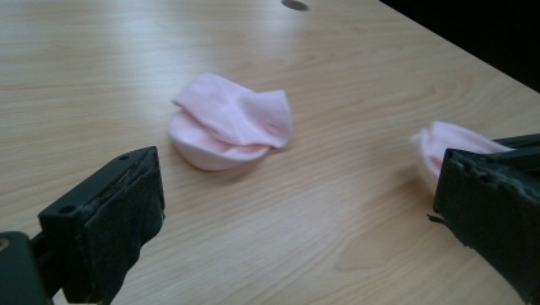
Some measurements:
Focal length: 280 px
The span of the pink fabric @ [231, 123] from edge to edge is 0.09 metres.
